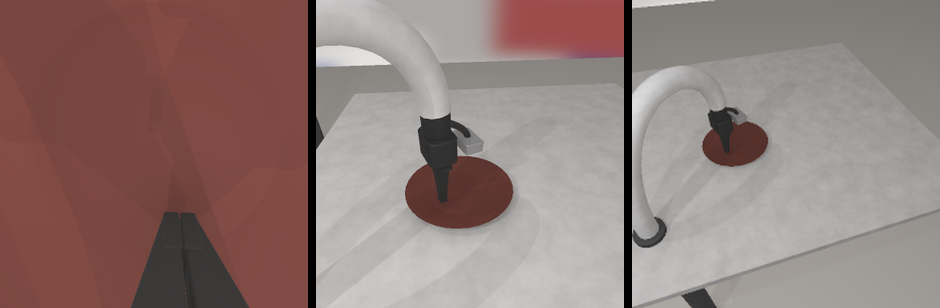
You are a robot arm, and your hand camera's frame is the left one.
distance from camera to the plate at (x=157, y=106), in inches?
approx. 4.9 in
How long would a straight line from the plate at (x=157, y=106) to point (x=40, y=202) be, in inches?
approx. 3.4 in
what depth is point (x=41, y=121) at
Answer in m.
approx. 0.133 m
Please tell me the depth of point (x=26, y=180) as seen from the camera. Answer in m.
approx. 0.139 m
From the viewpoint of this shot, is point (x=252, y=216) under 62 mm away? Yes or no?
no
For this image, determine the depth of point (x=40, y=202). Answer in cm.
approx. 14.2 cm
